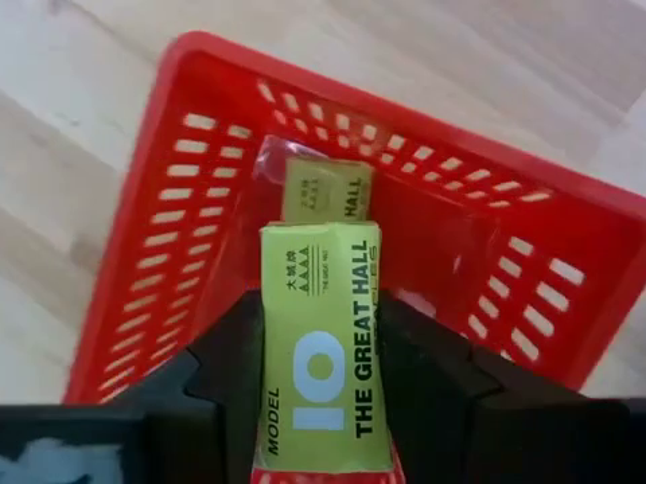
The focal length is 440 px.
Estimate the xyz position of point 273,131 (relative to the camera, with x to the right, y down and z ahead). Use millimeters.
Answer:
(-17, -38, 150)

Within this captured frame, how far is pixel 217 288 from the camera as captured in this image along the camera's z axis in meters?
0.167

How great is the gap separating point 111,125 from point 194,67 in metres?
0.080

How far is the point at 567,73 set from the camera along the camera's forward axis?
14.1cm

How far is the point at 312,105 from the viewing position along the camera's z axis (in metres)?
0.109

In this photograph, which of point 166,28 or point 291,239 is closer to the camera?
point 291,239

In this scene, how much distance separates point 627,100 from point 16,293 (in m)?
0.243

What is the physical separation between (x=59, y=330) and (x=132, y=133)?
0.096m

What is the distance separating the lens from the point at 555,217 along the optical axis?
0.362 feet

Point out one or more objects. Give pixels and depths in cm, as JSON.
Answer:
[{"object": "yellow-green boxed stapler", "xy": [322, 342], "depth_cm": 9.7}]

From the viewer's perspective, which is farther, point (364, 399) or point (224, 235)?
point (224, 235)

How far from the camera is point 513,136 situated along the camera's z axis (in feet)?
0.481

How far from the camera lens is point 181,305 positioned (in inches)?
6.02

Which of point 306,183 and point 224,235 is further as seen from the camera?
point 224,235

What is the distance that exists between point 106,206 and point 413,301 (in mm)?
125

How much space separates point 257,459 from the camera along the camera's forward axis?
94 mm

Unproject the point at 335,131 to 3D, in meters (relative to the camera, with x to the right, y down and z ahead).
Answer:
(0.003, -0.031, 0.124)

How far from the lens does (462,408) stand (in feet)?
0.226
